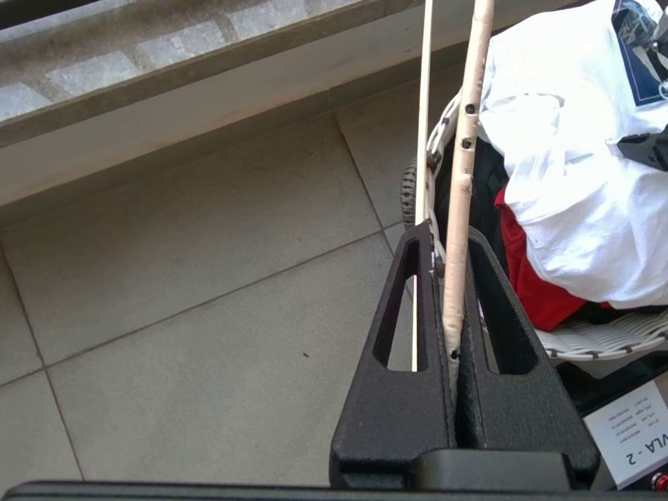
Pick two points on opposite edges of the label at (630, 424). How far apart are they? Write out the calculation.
Actual size ≈ 9.2 cm
Endpoints: (618, 399), (653, 469)
Size in the image = √((653 - 618)² + (469 - 399)²) = 78 px
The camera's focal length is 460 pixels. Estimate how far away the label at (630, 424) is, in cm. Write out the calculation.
Depth = focal length × actual size / size in the image = 460 × 9.2 / 78 = 54.3 cm
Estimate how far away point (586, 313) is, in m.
0.545
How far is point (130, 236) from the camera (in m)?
0.752
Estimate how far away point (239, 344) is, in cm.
75.1
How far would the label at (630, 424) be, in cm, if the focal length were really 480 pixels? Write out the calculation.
Depth = focal length × actual size / size in the image = 480 × 9.2 / 78 = 56.6 cm
